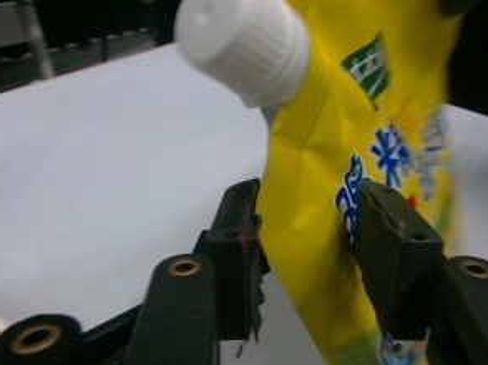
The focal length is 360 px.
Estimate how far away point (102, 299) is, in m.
0.21
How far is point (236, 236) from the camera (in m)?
0.08
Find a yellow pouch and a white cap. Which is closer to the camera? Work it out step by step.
Yellow pouch: at (357, 130), depth: about 11.8 cm
White cap: at (243, 38), depth: about 7.5 cm
Compare the depths: 7.5 < 11.8
Closer to the camera: white cap
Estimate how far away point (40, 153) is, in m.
0.31
